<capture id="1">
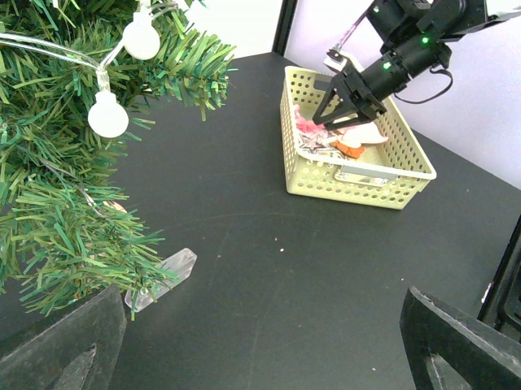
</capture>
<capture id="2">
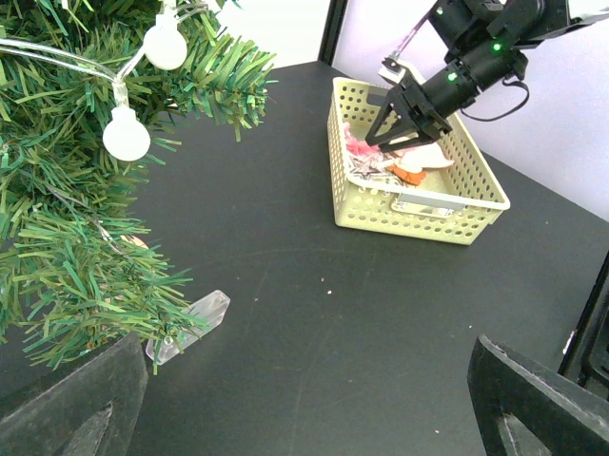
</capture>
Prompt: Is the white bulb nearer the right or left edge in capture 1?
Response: left

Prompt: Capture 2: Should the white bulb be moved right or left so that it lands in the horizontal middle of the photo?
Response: right

